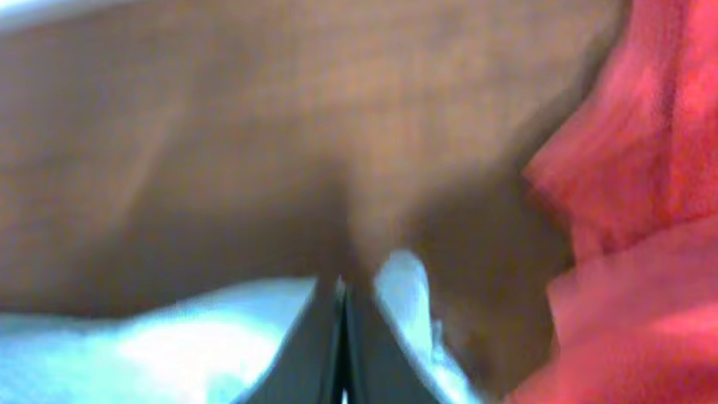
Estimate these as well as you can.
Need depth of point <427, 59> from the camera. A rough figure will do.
247 millimetres
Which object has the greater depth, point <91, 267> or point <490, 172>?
Point <91, 267>
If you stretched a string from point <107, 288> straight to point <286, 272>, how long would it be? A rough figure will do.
127 millimetres
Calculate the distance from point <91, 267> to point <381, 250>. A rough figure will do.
197 millimetres
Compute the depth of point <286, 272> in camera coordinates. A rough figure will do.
261 millimetres
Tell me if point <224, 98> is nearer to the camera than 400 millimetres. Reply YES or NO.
YES
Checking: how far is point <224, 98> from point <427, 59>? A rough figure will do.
126 millimetres
